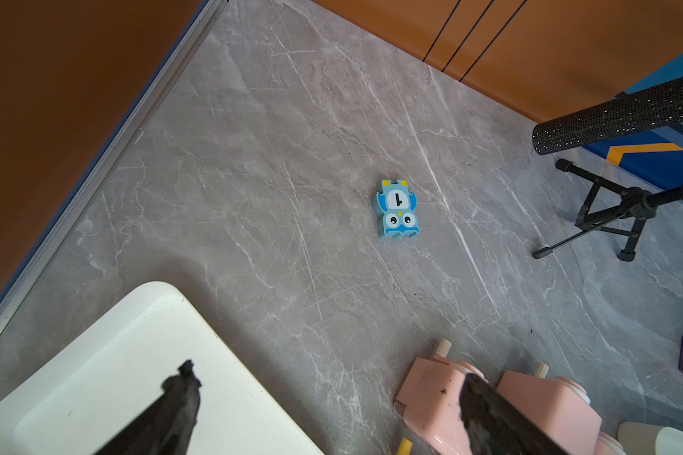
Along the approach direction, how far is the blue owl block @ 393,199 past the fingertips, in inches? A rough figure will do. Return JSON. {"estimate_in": 10}
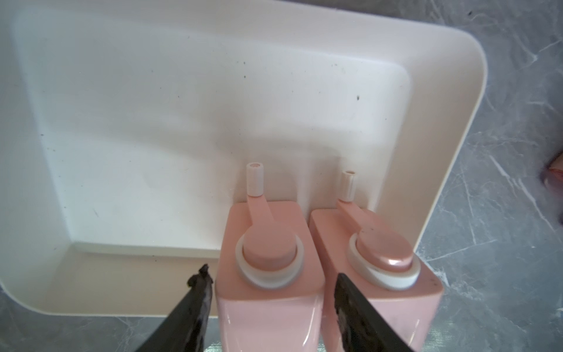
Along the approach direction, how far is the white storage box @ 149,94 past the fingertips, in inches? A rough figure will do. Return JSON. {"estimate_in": 3}
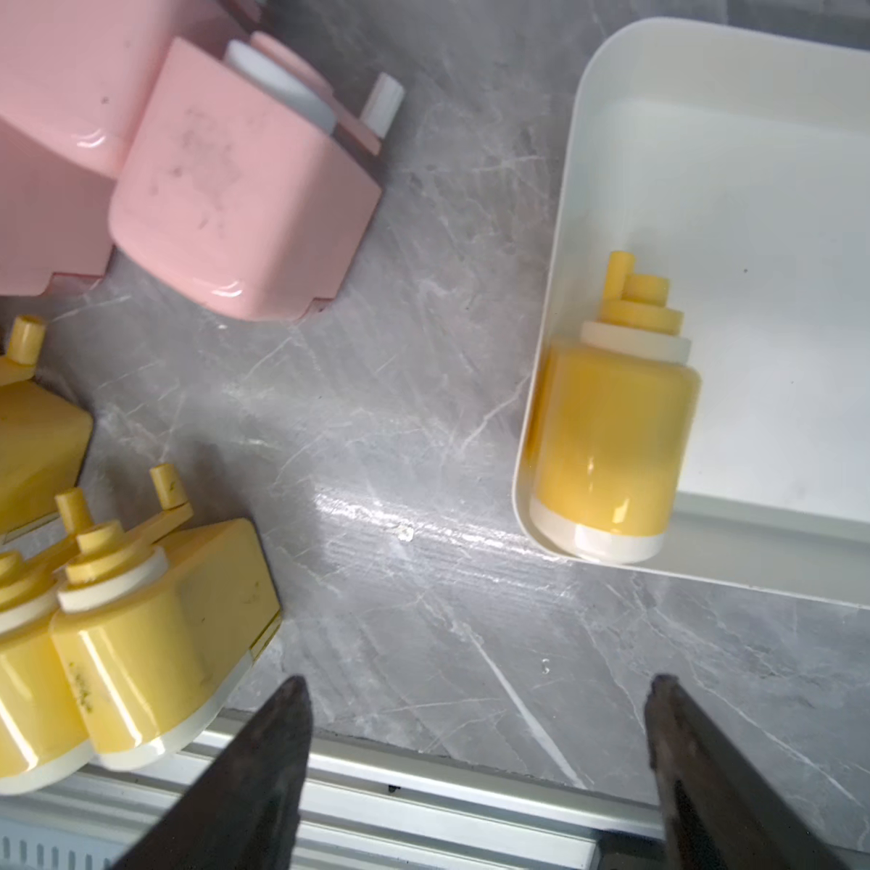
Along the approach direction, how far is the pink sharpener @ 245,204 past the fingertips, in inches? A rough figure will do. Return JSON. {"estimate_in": 4}
